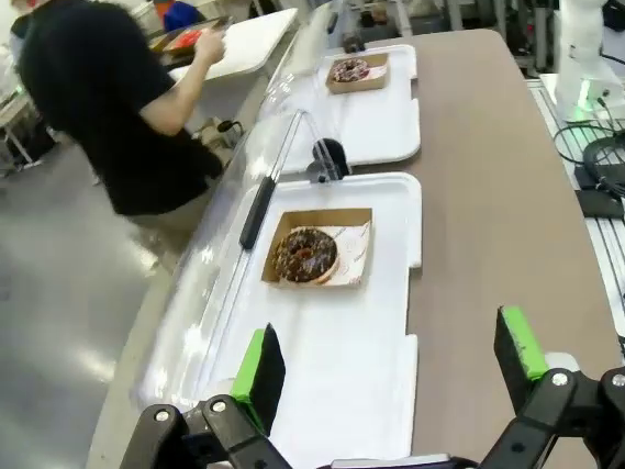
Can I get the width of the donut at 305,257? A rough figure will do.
9 cm.

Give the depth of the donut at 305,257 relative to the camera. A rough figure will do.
54 cm.

